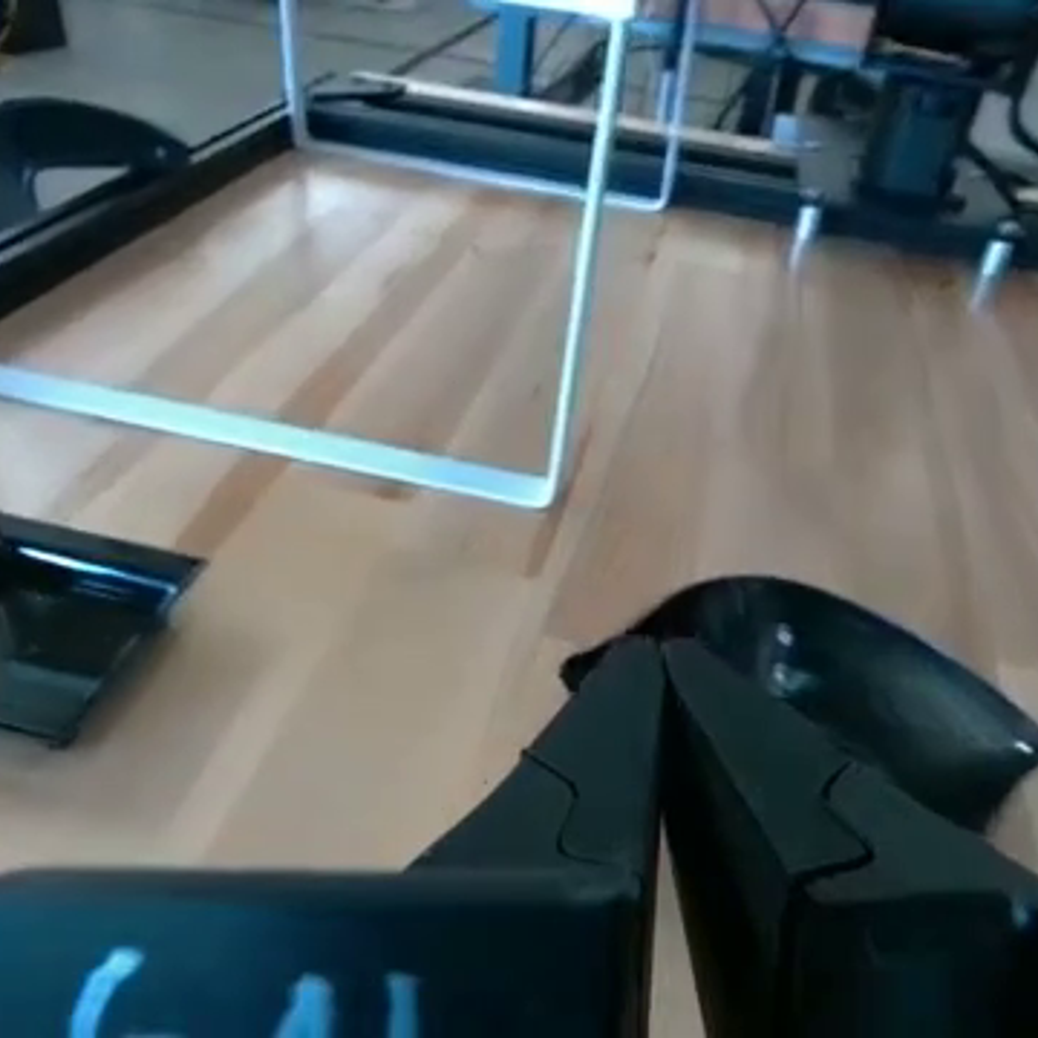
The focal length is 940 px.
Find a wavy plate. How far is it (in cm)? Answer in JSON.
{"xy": [869, 679], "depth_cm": 22.2}
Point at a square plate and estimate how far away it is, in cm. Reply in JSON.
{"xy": [18, 624], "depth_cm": 22.9}
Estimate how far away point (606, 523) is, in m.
0.30
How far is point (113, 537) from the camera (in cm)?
24.6
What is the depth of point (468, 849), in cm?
5.9
